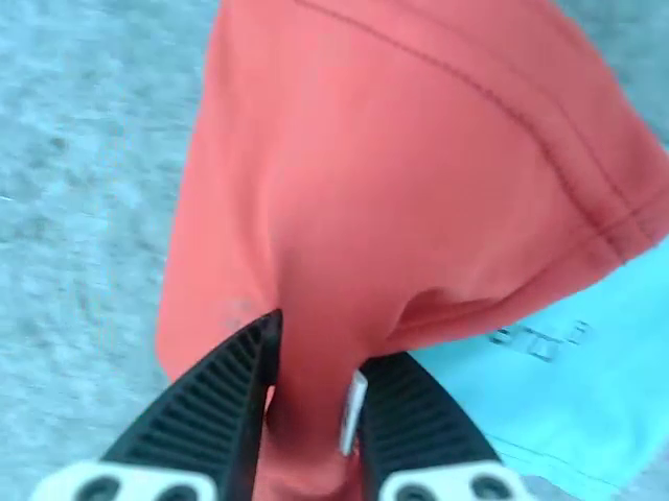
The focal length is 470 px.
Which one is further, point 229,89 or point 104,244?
point 104,244

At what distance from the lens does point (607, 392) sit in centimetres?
23.0

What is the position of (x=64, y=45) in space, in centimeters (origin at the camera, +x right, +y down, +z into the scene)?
(-11.8, -8.7, 19.9)

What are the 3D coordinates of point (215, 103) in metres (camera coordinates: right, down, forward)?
(-0.052, -0.060, 0.192)

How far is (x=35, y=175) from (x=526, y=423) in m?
0.26

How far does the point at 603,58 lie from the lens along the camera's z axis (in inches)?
8.18

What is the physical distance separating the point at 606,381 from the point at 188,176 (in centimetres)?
22.0

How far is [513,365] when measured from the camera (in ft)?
0.74

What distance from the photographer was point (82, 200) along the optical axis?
0.22 metres

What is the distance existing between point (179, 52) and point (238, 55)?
0.118 ft

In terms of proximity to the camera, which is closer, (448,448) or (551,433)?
(448,448)

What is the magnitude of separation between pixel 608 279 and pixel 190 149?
0.651ft

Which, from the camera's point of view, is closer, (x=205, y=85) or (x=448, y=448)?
(x=448, y=448)

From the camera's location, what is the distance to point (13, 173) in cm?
21.1

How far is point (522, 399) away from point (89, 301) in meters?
0.21

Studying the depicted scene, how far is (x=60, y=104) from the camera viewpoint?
20.5 centimetres

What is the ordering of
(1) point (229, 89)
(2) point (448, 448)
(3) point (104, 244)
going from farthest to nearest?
(3) point (104, 244), (1) point (229, 89), (2) point (448, 448)

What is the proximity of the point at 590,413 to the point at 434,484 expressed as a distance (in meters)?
0.19

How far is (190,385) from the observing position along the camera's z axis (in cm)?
9.8

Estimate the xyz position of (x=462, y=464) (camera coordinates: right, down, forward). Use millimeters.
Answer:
(20, 37, 81)

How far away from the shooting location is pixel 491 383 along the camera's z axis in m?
0.23

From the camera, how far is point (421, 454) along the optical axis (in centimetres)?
8.4

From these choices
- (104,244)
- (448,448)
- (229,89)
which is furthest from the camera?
(104,244)
